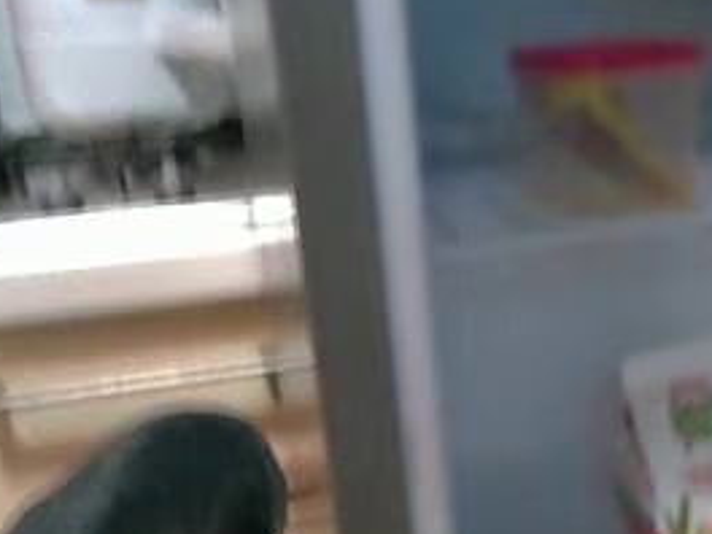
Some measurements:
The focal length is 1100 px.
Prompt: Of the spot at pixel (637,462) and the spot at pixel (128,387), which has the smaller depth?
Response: The spot at pixel (637,462)

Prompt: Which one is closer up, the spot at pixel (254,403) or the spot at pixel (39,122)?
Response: The spot at pixel (254,403)

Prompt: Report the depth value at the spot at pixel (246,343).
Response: 77.1cm

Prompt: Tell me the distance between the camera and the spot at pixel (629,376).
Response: 48.8cm

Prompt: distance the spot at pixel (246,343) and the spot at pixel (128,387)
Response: 8.4cm

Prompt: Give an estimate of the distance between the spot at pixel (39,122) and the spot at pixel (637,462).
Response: 73.2cm

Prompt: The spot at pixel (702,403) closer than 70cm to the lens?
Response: Yes

